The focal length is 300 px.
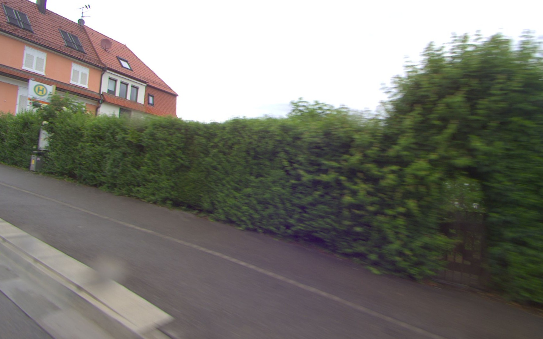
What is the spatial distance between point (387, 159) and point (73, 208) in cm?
644

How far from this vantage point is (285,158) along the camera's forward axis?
6.19m

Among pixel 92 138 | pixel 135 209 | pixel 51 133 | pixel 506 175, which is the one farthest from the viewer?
pixel 51 133

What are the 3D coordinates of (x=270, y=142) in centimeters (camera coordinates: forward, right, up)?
(640, -1, 56)

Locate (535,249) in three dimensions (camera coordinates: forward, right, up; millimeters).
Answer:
(4298, 3903, -1138)

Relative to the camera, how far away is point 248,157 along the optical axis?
6.74 metres

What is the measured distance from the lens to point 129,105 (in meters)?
31.0

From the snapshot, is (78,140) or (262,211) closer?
(262,211)

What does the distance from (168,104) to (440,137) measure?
3519 cm

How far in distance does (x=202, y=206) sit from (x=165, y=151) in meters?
1.78

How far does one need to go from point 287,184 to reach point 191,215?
267 centimetres

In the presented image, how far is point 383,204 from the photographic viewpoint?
5.24m

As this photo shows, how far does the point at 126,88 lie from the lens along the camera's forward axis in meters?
31.2

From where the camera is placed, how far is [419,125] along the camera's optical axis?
500 centimetres

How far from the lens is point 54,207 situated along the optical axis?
20.8ft

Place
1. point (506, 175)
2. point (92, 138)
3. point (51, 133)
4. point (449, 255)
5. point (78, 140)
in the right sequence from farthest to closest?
point (51, 133), point (78, 140), point (92, 138), point (449, 255), point (506, 175)

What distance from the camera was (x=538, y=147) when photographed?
422cm

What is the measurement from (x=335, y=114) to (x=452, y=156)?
288cm

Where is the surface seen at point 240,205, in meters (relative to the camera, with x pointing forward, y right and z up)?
(6.71, -0.68, -0.77)

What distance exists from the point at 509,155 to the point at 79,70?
31.7 metres

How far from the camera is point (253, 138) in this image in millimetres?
6691

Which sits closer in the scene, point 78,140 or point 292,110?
point 292,110
